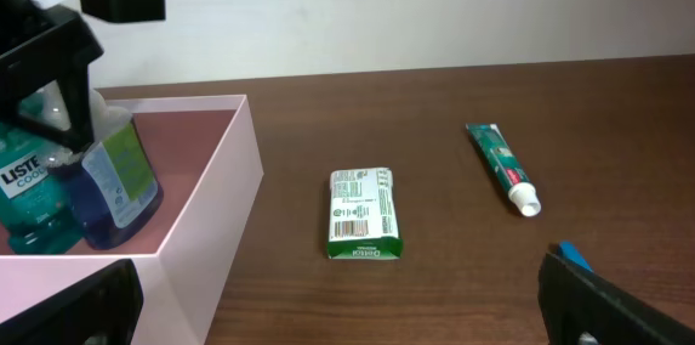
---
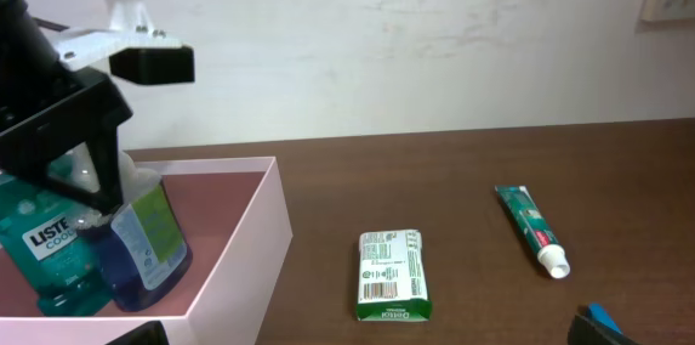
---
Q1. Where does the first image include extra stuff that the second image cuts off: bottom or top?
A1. bottom

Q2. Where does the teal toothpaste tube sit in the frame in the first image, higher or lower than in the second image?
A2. higher

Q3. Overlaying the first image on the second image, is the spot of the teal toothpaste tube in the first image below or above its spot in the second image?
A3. above

